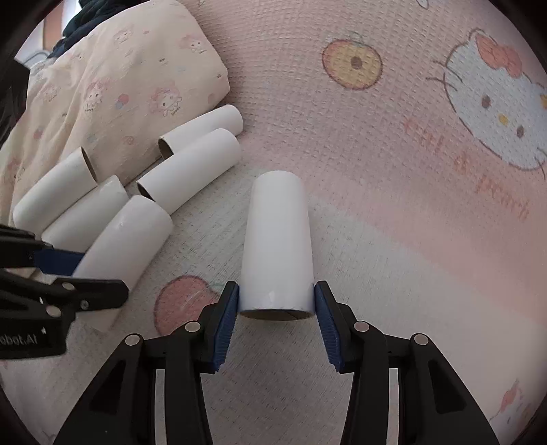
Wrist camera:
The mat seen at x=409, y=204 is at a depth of 0.214 metres.
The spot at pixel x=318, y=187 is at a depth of 0.210 metres.
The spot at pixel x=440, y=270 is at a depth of 0.166 metres.
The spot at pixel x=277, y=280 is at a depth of 0.108 metres.
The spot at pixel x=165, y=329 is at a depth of 0.121 metres.
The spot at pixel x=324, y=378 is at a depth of 0.114 metres.
